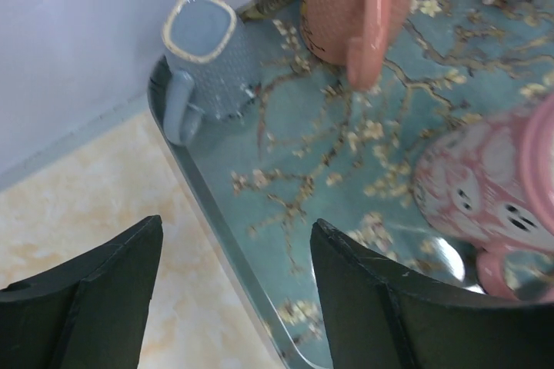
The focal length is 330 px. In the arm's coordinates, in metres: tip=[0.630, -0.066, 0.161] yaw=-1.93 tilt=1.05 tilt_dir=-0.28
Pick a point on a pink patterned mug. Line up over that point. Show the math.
Pink patterned mug: pixel (485, 184)
Spot straight below the gripper: (254, 234)
Gap right in the image ≈ 0.129 m
Gap up in the image ≈ 0.023 m
Image right, in the arm's axes = (cos(yaw), sin(yaw)) = (cos(-1.93), sin(-1.93)) = (-0.352, -0.936)
Image up, in the arm's axes = (-sin(yaw), cos(yaw)) = (0.936, -0.352)
Move = gap right × image right + gap up × image up = 0.129 × (-0.352, -0.936) + 0.023 × (0.936, -0.352) = (-0.024, -0.129) m
Goal = tip + move = (0.630, -0.066) + (-0.024, -0.129) = (0.606, -0.195) m
Distance to move = √((-0.024)² + (-0.129)²) = 0.131 m
Already lined up (within 0.02 m)? 0.131 ≥ 0.02, so no
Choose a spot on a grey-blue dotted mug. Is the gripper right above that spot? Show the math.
Grey-blue dotted mug: pixel (206, 61)
Spot straight below the gripper: (254, 234)
Gap right in the image ≈ -0.019 m
Gap up in the image ≈ 0.100 m
Image right, in the arm's axes = (cos(yaw), sin(yaw)) = (cos(-1.93), sin(-1.93)) = (-0.352, -0.936)
Image up, in the arm's axes = (-sin(yaw), cos(yaw)) = (0.936, -0.352)
Move = gap right × image right + gap up × image up = -0.019 × (-0.352, -0.936) + 0.100 × (0.936, -0.352) = (0.100, -0.017) m
Goal = tip + move = (0.630, -0.066) + (0.100, -0.017) = (0.730, -0.083) m
Distance to move = √(0.100² + (-0.017)²) = 0.101 m
Lined up (within 0.02 m)? 0.101 ≥ 0.02, so no
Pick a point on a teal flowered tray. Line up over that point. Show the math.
Teal flowered tray: pixel (209, 207)
Spot straight below the gripper: (254, 234)
Gap right in the image ≈ -0.035 m
Gap up in the image ≈ 0.021 m
Image right, in the arm's axes = (cos(yaw), sin(yaw)) = (cos(-1.93), sin(-1.93)) = (-0.352, -0.936)
Image up, in the arm's axes = (-sin(yaw), cos(yaw)) = (0.936, -0.352)
Move = gap right × image right + gap up × image up = -0.035 × (-0.352, -0.936) + 0.021 × (0.936, -0.352) = (0.032, 0.025) m
Goal = tip + move = (0.630, -0.066) + (0.032, 0.025) = (0.662, -0.041) m
Distance to move = √(0.032² + 0.025²) = 0.041 m
Already lined up (within 0.02 m)? 0.041 ≥ 0.02, so no
